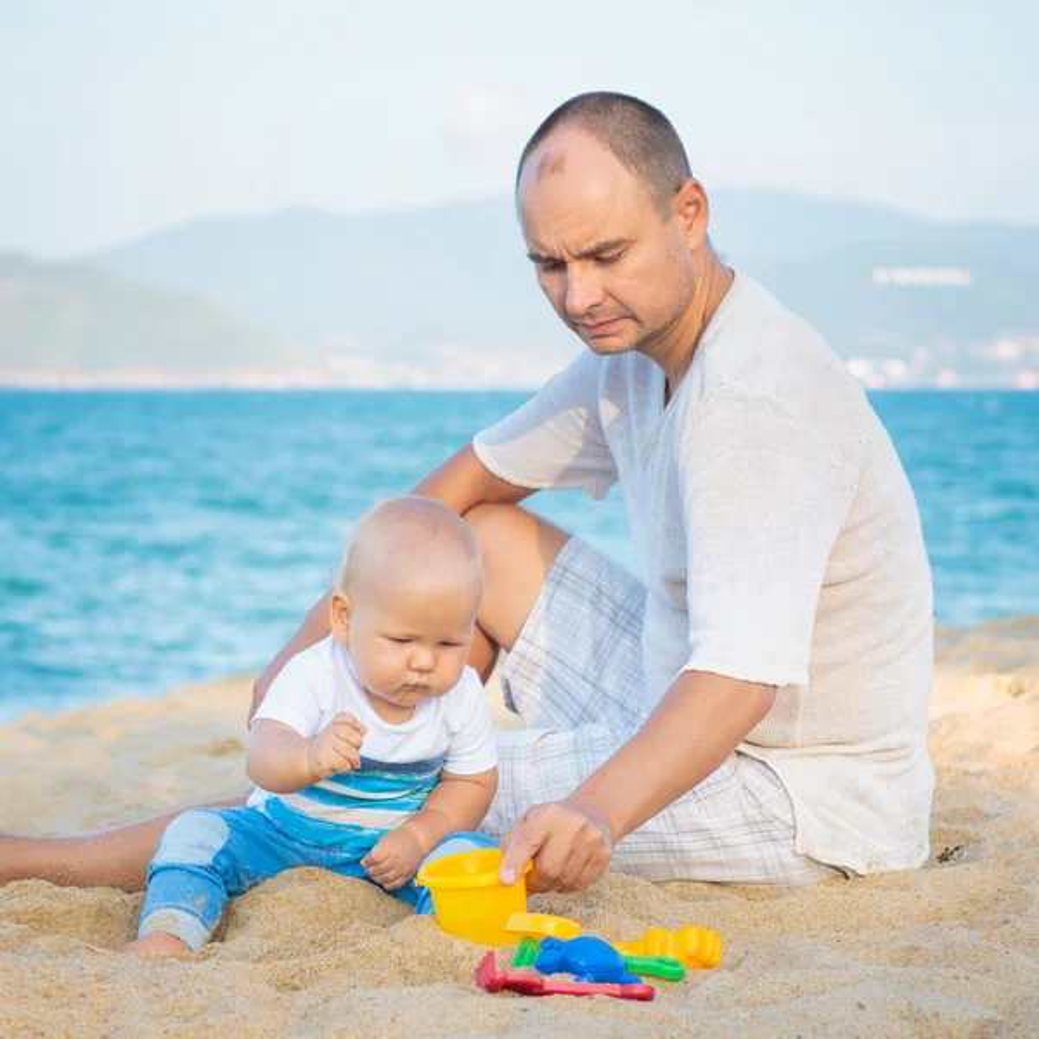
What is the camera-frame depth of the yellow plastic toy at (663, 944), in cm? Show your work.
Edges: (617, 942), (720, 965)
Real size parallel to the image plane ≈ 17.6 cm
Size in the image = √((720 - 617)² + (965 - 942)²) = 106 px
Focal length ≈ 1330 px
Distance = focal length · real size / size in the image = 1330 · 17.6 / 106 = 220.8 cm
